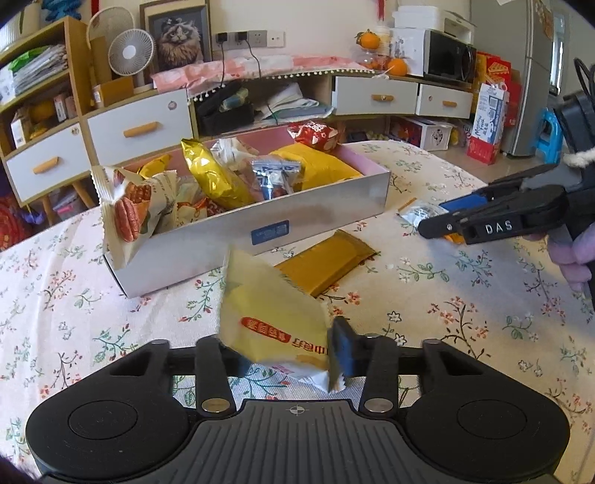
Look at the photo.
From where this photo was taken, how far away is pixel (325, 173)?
Its depth is about 25.5cm.

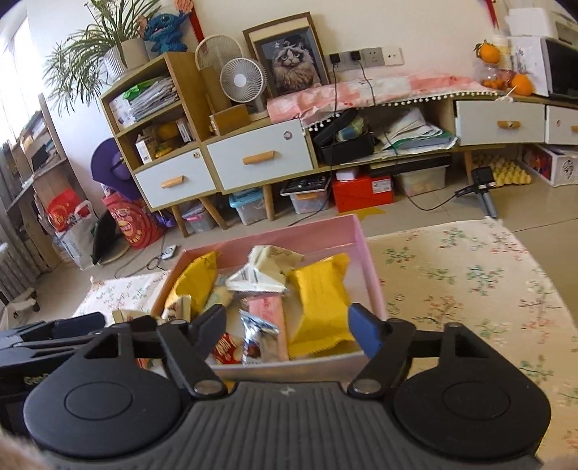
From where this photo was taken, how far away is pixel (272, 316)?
Its depth is about 25.3cm.

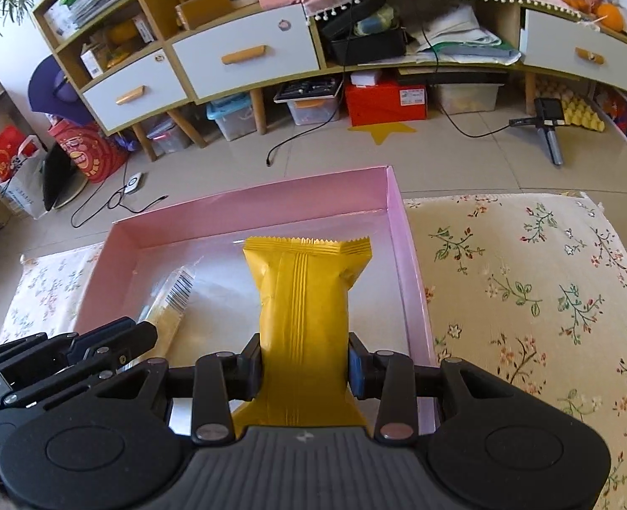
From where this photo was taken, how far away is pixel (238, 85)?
Its depth is about 75.9cm.

